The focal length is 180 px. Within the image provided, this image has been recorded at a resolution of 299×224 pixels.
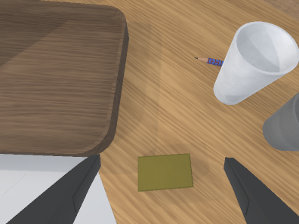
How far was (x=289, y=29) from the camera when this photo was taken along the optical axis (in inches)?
12.51

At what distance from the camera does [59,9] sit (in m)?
0.311

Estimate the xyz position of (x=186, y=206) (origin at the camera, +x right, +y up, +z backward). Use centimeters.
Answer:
(4.8, -11.9, -22.6)

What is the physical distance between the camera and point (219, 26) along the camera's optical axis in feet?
1.062

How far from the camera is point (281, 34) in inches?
7.31

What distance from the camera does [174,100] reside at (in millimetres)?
275

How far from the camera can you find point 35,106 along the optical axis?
27.6 centimetres

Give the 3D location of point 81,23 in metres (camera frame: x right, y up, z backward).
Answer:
(-0.122, 0.162, -0.328)

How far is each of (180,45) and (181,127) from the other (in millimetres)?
152

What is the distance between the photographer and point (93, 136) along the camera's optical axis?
258 millimetres

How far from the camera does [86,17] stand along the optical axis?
12.64 inches

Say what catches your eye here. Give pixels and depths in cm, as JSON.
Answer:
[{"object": "tray", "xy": [46, 76], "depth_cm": 29.3}, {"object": "pen", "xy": [211, 61], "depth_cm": 28.7}, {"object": "block", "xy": [164, 172], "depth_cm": 21.6}, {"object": "cup", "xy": [260, 53], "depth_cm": 21.8}]
